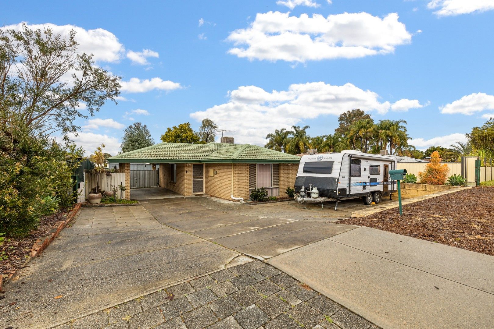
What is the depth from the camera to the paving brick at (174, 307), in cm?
278.9
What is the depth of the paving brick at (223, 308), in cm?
281.8
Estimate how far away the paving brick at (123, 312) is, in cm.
274.8
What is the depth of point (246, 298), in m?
3.023
